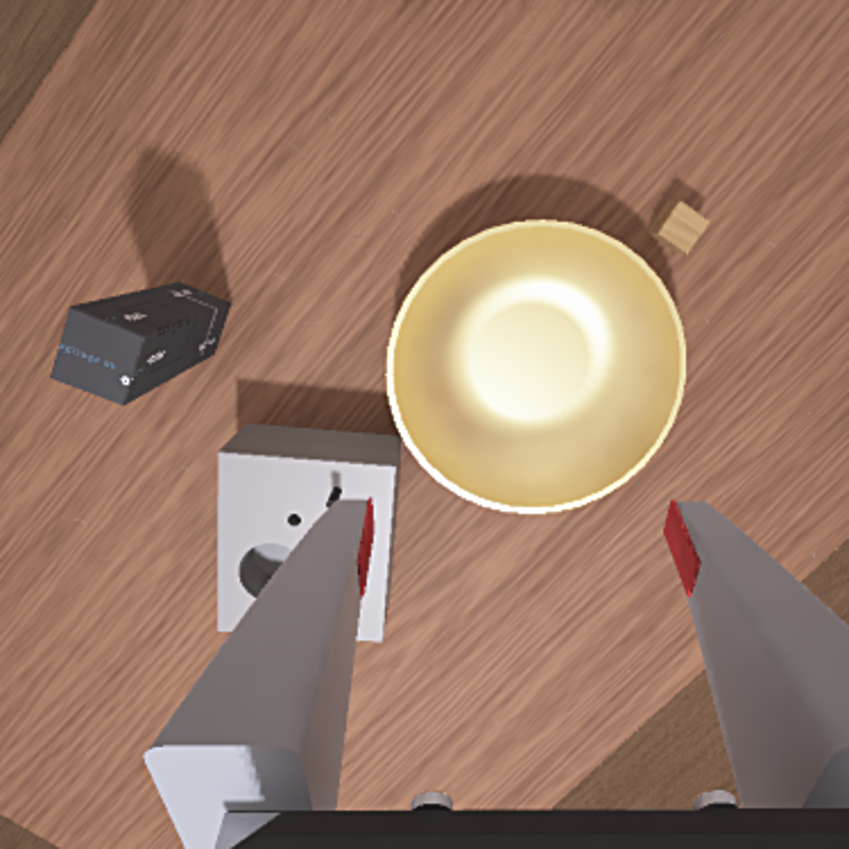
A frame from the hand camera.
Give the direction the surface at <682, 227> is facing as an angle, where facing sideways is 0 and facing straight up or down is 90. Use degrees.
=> 89 deg
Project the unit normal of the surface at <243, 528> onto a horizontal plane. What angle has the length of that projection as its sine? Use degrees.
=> 0 deg
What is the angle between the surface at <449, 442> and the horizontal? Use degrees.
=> 45 deg
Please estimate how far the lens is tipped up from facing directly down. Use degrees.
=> 18 deg
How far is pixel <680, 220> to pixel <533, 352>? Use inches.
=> 4.2 in
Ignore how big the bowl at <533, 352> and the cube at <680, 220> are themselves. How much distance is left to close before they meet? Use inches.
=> 0.9 in
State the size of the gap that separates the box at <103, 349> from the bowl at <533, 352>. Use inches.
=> 3.7 in
